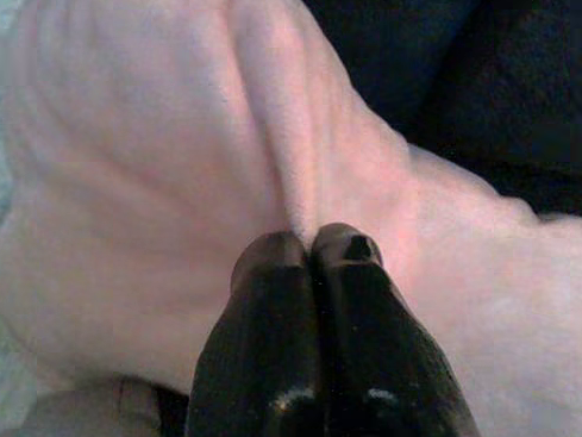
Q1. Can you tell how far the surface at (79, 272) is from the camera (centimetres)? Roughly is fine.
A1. about 14cm

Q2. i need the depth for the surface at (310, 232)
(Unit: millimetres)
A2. about 93mm

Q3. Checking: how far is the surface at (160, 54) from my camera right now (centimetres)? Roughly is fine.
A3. about 10cm

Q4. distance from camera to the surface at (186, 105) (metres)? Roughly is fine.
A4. about 0.10m

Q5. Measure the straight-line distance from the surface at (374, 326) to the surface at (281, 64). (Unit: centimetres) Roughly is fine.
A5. about 6cm

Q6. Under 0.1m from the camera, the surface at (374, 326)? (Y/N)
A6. Y

